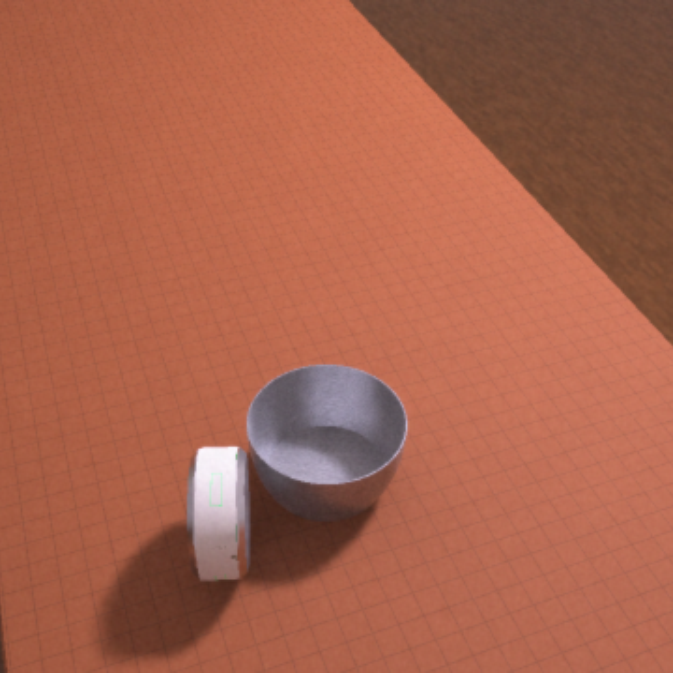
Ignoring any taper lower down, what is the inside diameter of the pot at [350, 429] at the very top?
11.1 cm.
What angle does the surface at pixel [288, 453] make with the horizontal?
0°.
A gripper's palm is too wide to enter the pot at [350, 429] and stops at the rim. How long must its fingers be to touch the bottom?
5.5 cm.
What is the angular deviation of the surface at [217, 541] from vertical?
29°.
